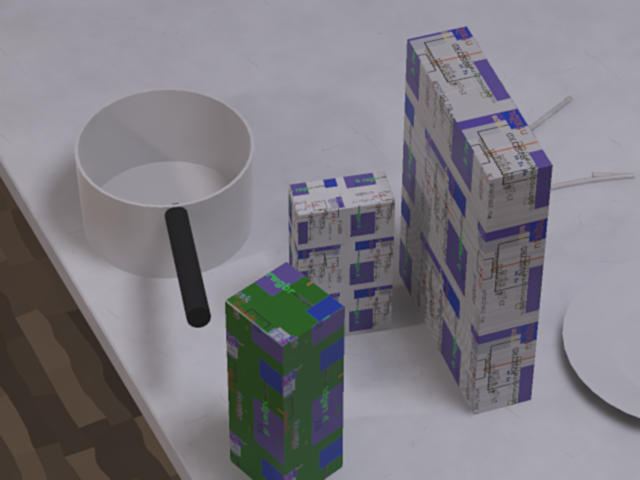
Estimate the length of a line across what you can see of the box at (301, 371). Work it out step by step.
Actual span: about 9.8 cm
Opposite edges: (227, 371), (343, 371)
Span in the image = 343 - 227 = 116 px
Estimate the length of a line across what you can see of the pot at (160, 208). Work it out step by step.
Actual span: about 16.2 cm
Opposite edges: (81, 208), (252, 208)
Span in the image = 252 - 81 = 171 px
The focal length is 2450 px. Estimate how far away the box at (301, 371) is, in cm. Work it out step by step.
Depth = focal length * actual span / span in the image = 2450 * 9.8 / 116 = 207.0 cm
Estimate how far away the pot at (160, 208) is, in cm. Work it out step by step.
Depth = focal length * actual span / span in the image = 2450 * 16.2 / 171 = 232.1 cm
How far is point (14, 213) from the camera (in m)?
3.577
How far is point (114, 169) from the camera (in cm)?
241.9
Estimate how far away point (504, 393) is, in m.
2.197
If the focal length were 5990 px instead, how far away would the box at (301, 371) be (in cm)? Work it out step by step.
Depth = focal length * actual span / span in the image = 5990 * 9.8 / 116 = 506.1 cm
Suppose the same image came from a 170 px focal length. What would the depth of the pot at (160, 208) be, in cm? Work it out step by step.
Depth = focal length * actual span / span in the image = 170 * 16.2 / 171 = 16.1 cm
